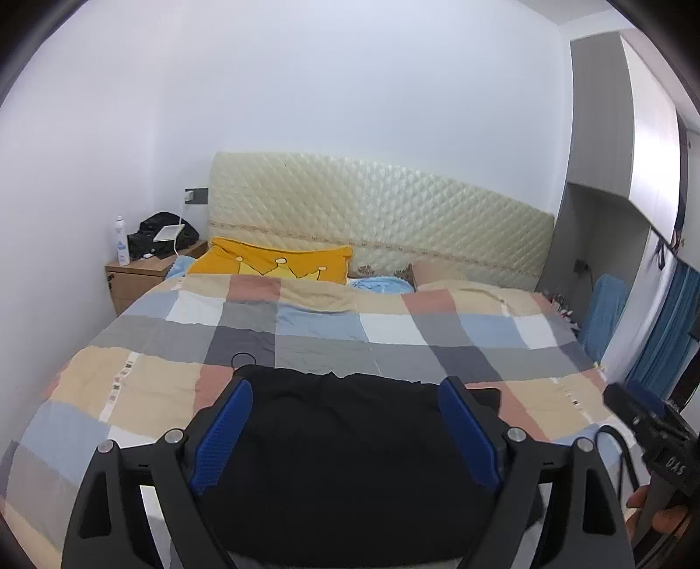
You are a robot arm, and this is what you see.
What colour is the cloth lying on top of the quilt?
Black
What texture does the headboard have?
Quilted diamond pattern
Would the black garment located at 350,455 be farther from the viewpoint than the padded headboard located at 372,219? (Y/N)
N
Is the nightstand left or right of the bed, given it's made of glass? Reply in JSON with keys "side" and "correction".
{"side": "left", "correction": "The nightstand looks wooden, not glass."}
